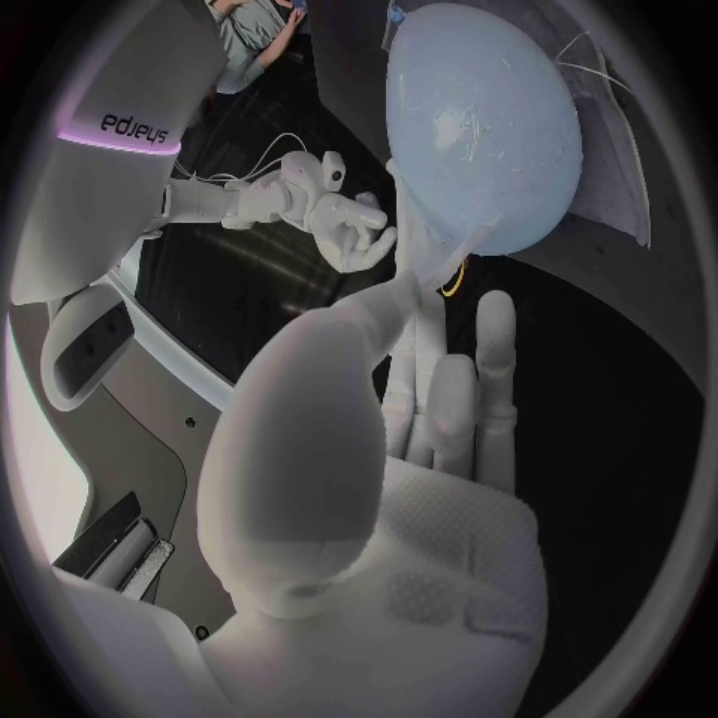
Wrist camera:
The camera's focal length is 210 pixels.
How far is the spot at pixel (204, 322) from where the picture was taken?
Around 1157 millimeters.
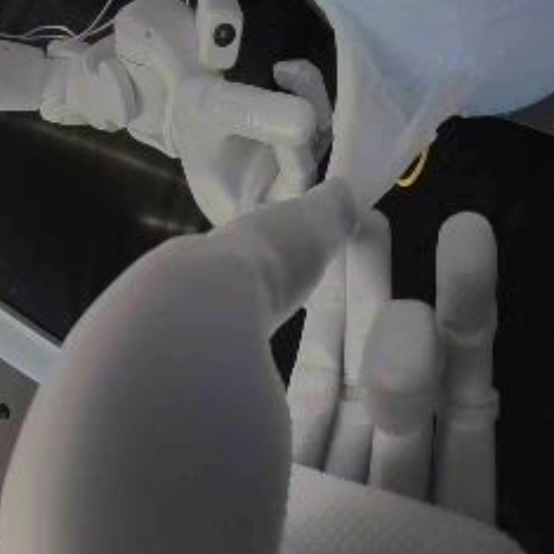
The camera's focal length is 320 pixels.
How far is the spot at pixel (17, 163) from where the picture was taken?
Around 976 millimeters.
